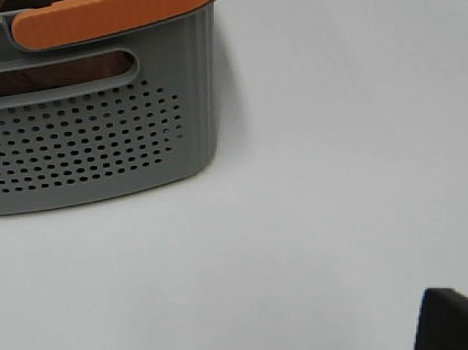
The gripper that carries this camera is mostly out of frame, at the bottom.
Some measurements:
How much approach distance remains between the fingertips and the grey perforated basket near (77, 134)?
around 29.6 cm

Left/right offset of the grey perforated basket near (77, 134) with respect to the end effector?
left: 8.1 cm

